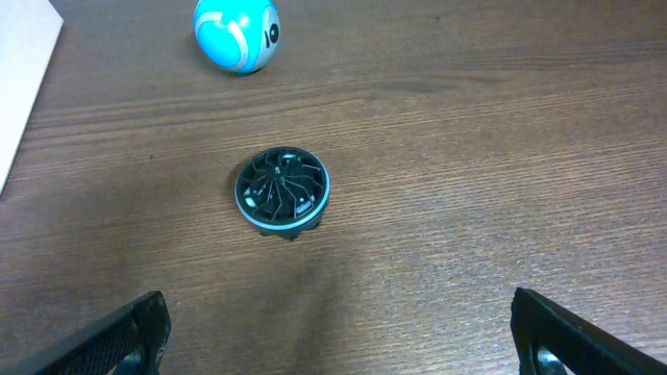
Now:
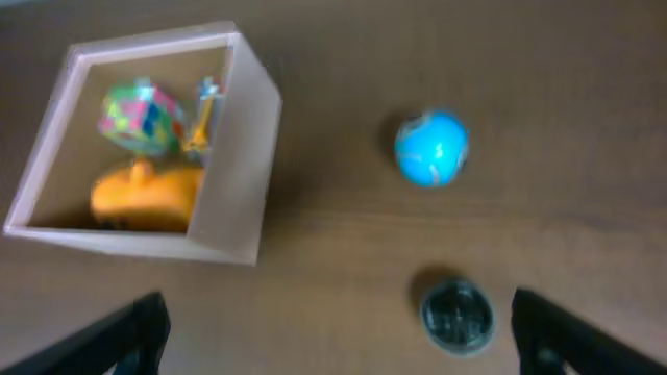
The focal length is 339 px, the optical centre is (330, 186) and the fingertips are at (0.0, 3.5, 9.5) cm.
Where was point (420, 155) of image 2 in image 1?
[219, 13]
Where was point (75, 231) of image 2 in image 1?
out of view
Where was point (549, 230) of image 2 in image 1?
[377, 99]
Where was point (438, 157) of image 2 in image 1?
[243, 24]
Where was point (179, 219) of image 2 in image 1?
out of view
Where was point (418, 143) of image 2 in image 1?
[213, 1]
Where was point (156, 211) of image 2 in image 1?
out of view
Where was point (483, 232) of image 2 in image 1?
[310, 112]
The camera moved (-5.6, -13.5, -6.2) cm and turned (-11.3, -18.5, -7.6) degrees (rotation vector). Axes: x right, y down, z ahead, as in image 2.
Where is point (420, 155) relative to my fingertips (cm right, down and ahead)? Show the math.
Match in image 1: (219, 13)
Lens distortion: small
With the camera's turn undone = (219, 13) rotated by (11.3, 18.5, 7.6) degrees = (356, -79)
Parallax in y = -79 − 155 = -234 px
Pixels from centre = -79 − 186 = -265 px
Depth = (focal length × move down − pixels from centre × move ahead) / parallax = (339 × (-13.5) − (-265) × (-6.2)) / (-234) = (-4576.5 − 1643) / (-234) = -6219.5 / (-234) = 26.6 cm
Right of the camera = (x − centre x) × depth / focal length = (420 − 330) × 26.6 / 339 = 7.1 cm
Down from the camera = (y − centre y) × depth / focal length = (155 − 186) × 26.6 / 339 = -2.4 cm
Offset = (right, down, depth) − fingertips = (7.1, -2.4, 26.6) − (0.0, 3.5, 9.5) = (7.1, -5.9, 17.1) cm
Would closing now pinch that exact spot? no
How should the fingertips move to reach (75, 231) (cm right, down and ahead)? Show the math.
Match in image 1: out of view, so can't triangulate
Estimated depth ≈ 26.3 cm
Right of the camera ≈ -20.0 cm
Down from the camera ≈ 3.6 cm
Offset = (right, down, depth) − fingertips = (-20.0, 3.6, 26.3) − (0.0, 3.5, 9.5) = (-20.0, 0.1, 16.8) cm
Would closing now pinch that exact spot? no
